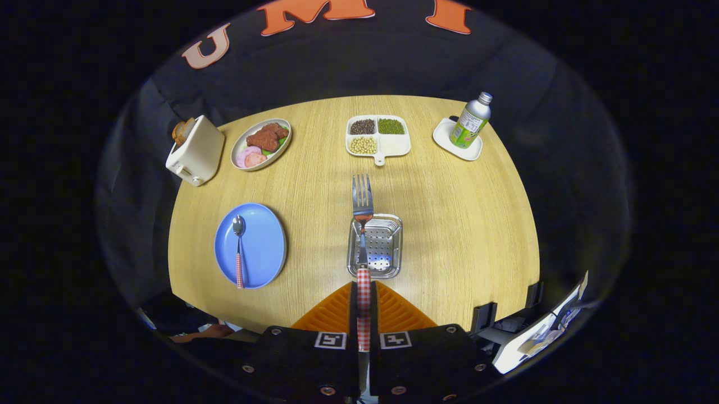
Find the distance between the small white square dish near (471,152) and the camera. 39.8 cm
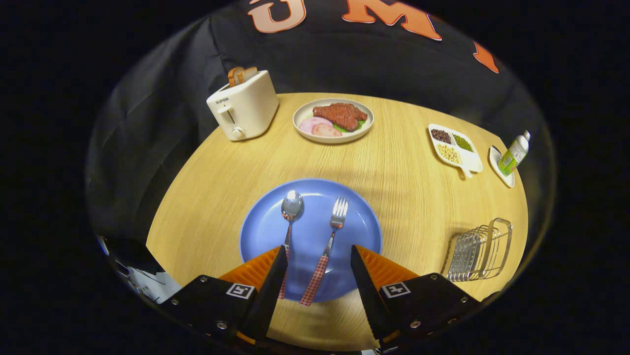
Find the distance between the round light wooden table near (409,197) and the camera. 24.1 cm
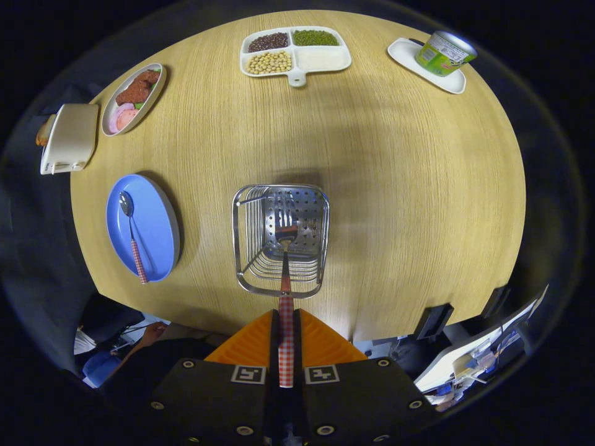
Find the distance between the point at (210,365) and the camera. 5.9 cm
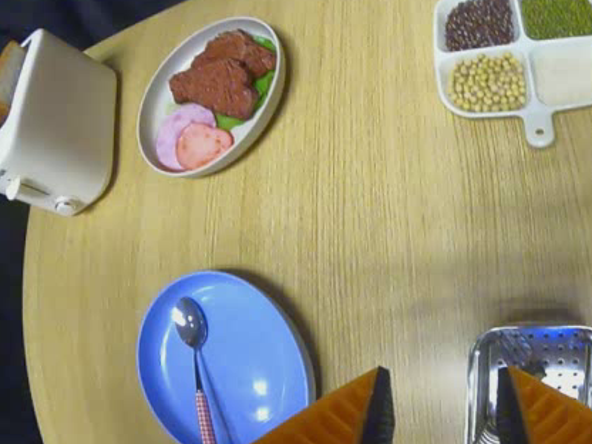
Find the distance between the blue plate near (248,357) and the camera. 39.1 cm
